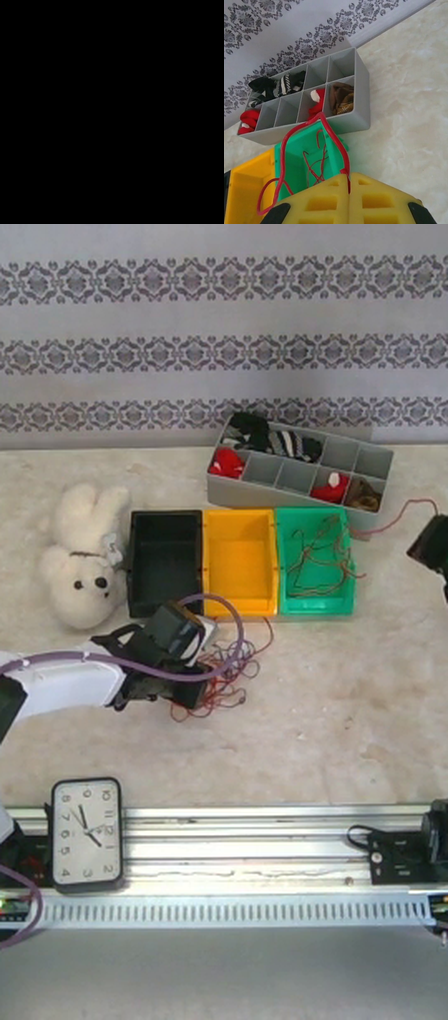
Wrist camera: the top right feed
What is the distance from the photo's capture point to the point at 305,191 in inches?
2.83

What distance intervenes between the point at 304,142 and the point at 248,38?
0.279m

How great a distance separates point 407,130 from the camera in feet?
1.065

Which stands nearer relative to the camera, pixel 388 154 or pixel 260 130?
pixel 388 154

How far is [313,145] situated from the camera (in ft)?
1.227

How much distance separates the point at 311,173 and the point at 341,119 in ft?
0.463

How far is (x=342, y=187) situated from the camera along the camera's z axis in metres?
0.074

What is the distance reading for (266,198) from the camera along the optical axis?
0.409 meters

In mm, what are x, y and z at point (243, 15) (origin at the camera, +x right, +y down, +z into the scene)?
(-193, -201, 395)

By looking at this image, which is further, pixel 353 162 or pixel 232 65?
pixel 232 65

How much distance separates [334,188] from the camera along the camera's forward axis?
0.073 metres

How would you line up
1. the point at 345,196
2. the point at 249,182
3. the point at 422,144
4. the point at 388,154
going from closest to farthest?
the point at 345,196 < the point at 422,144 < the point at 388,154 < the point at 249,182

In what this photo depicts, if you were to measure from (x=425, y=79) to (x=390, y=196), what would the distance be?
337 mm

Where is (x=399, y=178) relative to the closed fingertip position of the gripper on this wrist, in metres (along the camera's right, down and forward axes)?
(0.099, 0.073, 0.202)

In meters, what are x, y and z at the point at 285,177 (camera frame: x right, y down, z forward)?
(-0.091, 0.120, 0.337)

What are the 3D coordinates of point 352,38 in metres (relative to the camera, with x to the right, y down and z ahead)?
(0.044, -0.194, 0.481)

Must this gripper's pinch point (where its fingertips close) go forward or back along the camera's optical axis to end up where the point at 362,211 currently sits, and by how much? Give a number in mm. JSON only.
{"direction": "back", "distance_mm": 35}

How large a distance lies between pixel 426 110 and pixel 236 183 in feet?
1.315

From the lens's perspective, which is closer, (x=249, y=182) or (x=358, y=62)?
(x=358, y=62)

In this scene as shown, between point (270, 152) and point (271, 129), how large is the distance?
5.1 centimetres

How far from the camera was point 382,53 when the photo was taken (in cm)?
43.8

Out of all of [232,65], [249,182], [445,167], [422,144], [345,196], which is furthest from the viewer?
[232,65]

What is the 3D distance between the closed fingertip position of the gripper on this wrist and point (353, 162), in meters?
0.265

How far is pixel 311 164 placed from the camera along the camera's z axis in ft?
1.278

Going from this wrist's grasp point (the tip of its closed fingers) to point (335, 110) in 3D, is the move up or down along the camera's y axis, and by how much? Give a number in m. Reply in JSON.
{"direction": "up", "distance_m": 0.040}

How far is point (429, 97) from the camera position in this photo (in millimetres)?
330

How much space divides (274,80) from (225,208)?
29.4 cm
